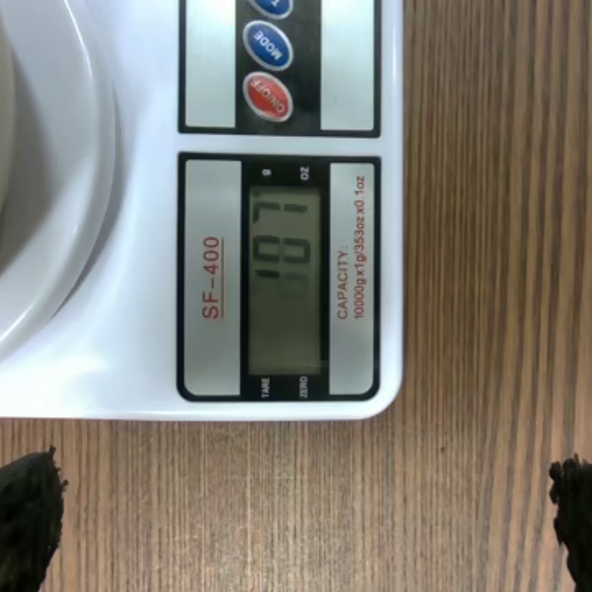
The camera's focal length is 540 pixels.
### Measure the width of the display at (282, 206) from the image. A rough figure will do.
2 cm.

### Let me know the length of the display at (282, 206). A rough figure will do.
5 cm.

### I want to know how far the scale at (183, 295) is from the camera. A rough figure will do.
15 cm.

